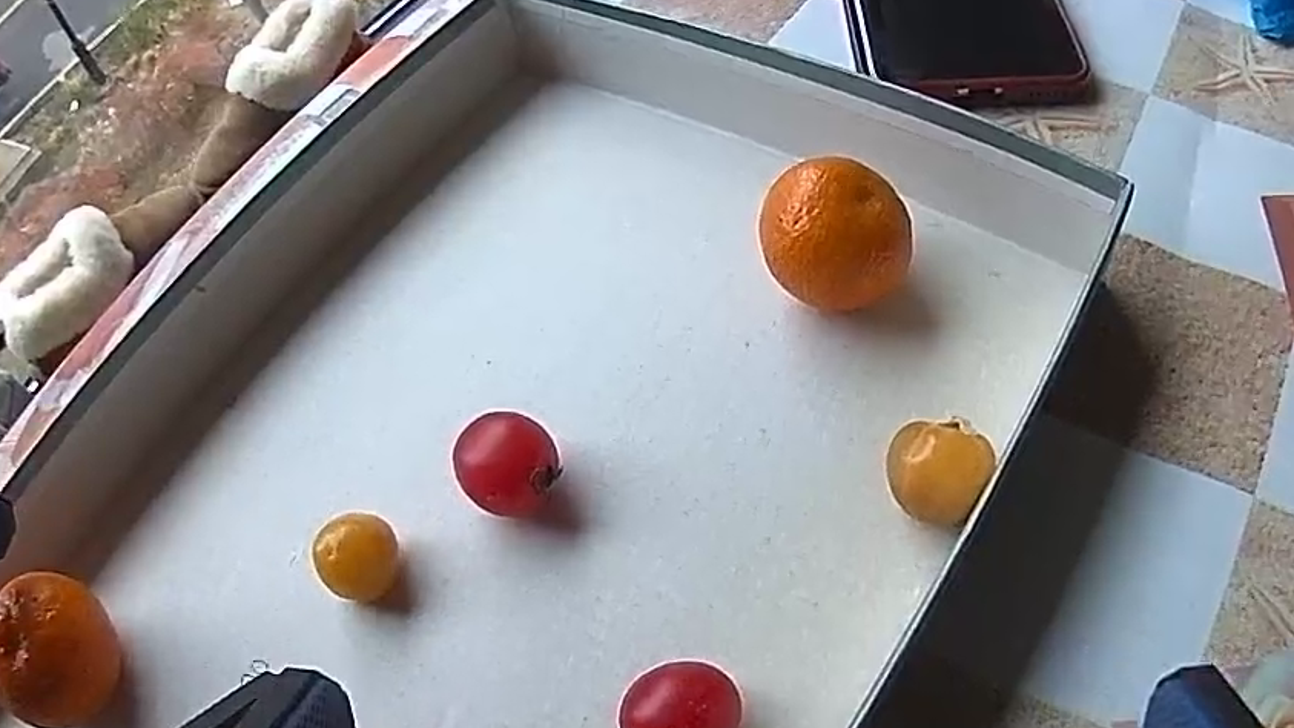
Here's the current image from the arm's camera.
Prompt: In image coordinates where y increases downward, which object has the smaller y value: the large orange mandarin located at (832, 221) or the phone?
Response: The phone

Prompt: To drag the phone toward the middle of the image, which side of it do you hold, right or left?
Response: Left

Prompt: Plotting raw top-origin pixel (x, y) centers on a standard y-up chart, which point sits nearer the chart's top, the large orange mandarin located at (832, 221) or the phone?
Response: The large orange mandarin

